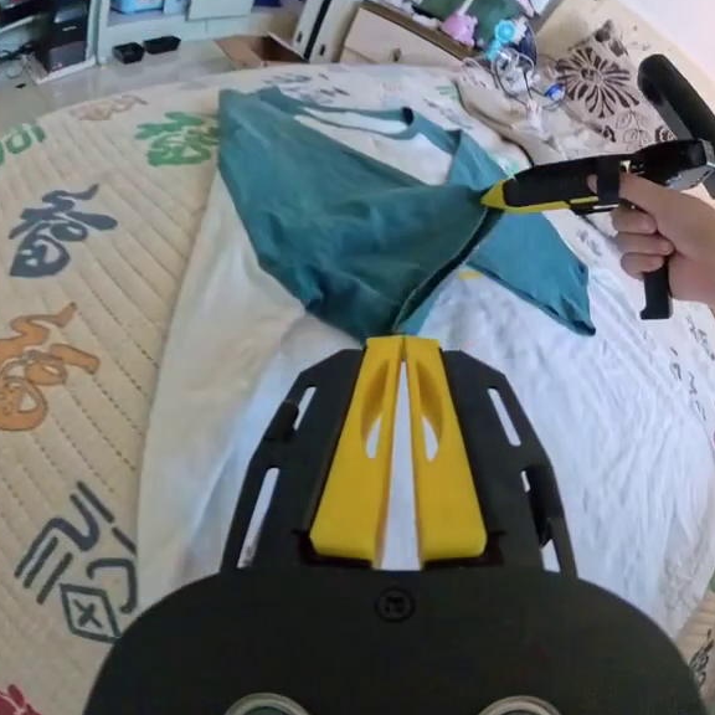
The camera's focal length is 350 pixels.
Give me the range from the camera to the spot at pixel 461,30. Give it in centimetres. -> 95.5 cm.
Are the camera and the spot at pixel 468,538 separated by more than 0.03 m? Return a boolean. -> True
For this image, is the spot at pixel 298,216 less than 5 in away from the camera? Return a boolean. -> False
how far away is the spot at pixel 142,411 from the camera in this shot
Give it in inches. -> 6.3 in.
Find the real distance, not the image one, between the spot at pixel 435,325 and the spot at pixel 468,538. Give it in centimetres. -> 21.1 cm.
